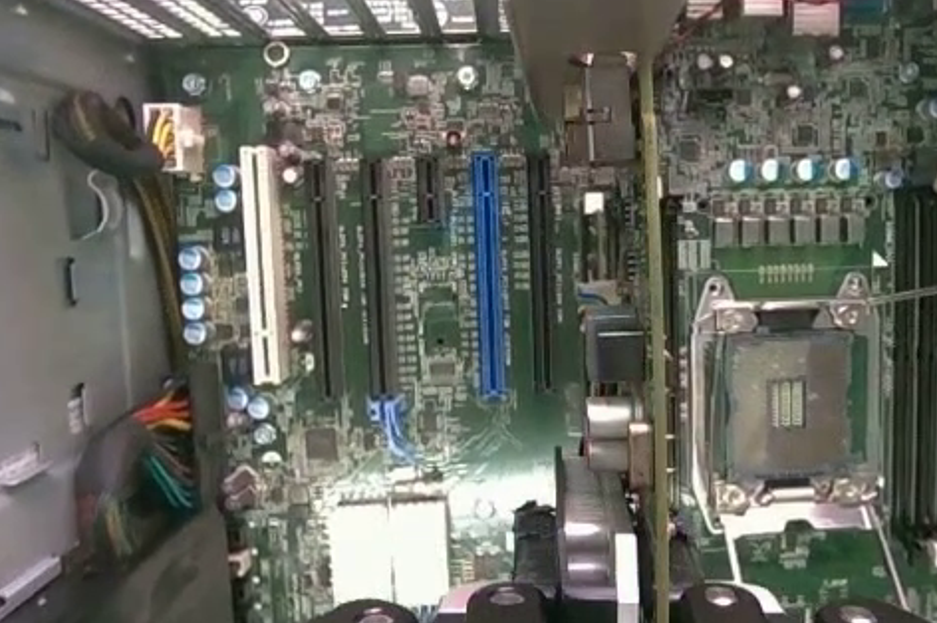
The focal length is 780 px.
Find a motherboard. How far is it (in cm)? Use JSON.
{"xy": [405, 260], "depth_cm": 29.7}
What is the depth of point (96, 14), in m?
0.237
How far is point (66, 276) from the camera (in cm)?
23.3
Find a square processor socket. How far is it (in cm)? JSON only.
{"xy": [785, 379], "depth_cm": 30.9}
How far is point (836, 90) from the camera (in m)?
0.302
